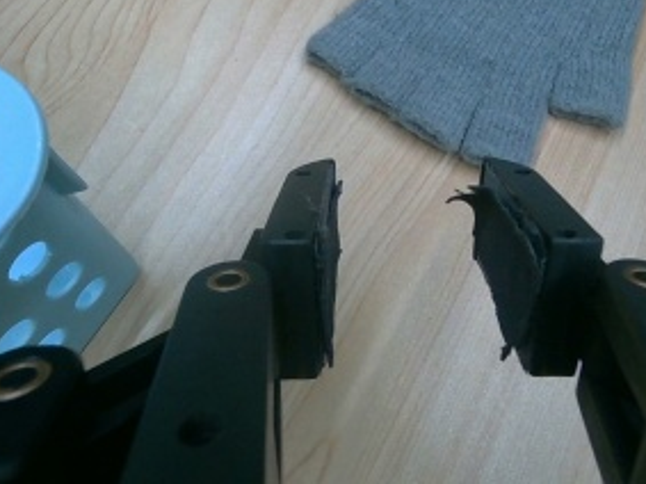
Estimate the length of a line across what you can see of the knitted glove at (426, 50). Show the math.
Real span ≈ 12.9 cm
Edge pixels: (309, 50), (633, 50)
Span in pixels = 633 - 309 = 324 px
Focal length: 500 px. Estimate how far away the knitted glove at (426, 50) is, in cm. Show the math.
Distance = focal length × real span / span in pixels = 500 × 12.9 / 324 = 19.9 cm
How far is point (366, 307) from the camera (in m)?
0.155
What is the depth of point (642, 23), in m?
0.216
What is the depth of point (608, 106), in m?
0.188
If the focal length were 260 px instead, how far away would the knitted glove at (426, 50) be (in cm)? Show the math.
Distance = focal length × real span / span in pixels = 260 × 12.9 / 324 = 10.4 cm
